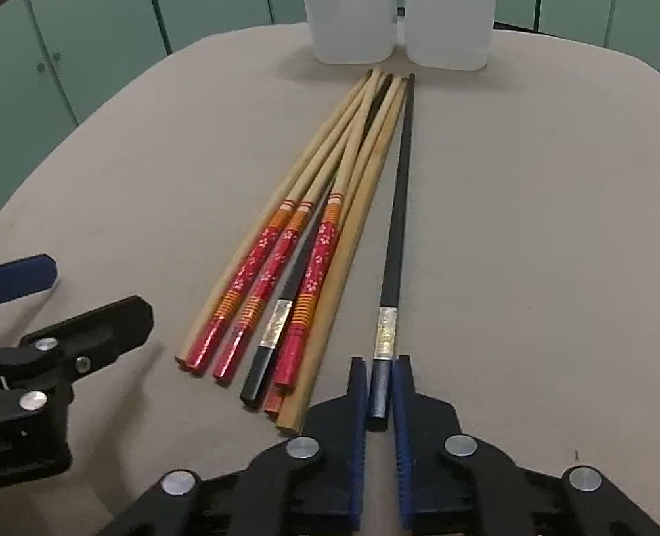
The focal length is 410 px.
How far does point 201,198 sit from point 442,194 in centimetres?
12.1

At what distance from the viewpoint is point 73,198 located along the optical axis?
9.21 inches

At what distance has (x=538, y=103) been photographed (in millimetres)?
223

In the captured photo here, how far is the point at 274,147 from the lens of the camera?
22.2 cm

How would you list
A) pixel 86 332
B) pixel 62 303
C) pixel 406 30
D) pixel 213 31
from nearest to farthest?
pixel 86 332
pixel 62 303
pixel 406 30
pixel 213 31

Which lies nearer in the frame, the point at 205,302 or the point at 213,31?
the point at 205,302

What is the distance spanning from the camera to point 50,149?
107.2 centimetres

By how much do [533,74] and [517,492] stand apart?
296 millimetres

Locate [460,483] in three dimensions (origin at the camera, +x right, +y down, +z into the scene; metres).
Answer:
(0.024, 0.042, 0.068)

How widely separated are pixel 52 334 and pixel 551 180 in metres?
0.214

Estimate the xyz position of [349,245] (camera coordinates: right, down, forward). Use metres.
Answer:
(0.008, -0.009, 0.159)

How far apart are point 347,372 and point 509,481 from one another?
7.1 centimetres

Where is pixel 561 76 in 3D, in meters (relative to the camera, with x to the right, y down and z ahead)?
(0.176, -0.151, 0.250)

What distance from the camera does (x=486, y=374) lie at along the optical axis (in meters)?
0.119

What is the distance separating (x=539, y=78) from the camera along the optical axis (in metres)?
0.249

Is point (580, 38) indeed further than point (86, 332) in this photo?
Yes

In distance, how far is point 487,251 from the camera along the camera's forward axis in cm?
15.1

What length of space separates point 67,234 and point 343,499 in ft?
0.729

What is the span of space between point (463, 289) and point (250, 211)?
10.4 centimetres

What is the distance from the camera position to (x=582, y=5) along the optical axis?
1294 mm

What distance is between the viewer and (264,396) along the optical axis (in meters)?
0.126

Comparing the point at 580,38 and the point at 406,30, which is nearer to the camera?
the point at 406,30

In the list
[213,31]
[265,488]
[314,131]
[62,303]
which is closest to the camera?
[265,488]
